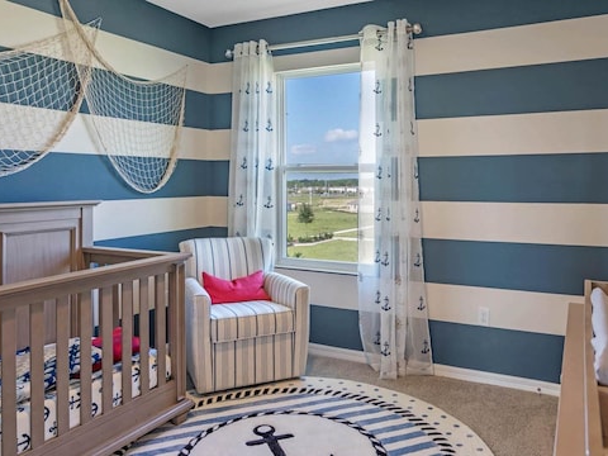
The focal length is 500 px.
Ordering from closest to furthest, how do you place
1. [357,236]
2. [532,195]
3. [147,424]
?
[147,424] < [532,195] < [357,236]

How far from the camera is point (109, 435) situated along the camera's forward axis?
7.20ft

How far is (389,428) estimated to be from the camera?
245cm

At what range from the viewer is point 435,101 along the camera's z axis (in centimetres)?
309

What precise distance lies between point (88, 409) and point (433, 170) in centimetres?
227

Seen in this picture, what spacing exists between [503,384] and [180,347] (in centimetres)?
191

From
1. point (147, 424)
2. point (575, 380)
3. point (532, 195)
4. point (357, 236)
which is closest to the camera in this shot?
point (575, 380)

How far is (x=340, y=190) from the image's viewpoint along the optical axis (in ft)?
11.8

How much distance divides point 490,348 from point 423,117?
1507 millimetres

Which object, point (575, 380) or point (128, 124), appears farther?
point (128, 124)

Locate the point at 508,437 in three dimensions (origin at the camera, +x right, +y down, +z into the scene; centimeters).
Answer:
(99, 101, 235)

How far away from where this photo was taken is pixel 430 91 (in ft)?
10.2

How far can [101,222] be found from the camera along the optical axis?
3167 millimetres

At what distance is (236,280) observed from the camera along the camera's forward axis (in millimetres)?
3326

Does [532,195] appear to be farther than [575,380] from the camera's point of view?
Yes

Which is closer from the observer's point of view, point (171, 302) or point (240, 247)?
point (171, 302)

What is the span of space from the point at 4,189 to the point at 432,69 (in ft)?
8.17

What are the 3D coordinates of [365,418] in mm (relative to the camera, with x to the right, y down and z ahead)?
(319, 985, 2566)

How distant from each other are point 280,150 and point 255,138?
0.72ft

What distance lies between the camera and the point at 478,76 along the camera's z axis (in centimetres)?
295

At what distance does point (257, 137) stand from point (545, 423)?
2.56m

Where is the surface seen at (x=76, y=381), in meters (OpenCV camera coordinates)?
(-0.95, 0.65, 2.17)

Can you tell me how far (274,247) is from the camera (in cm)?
372
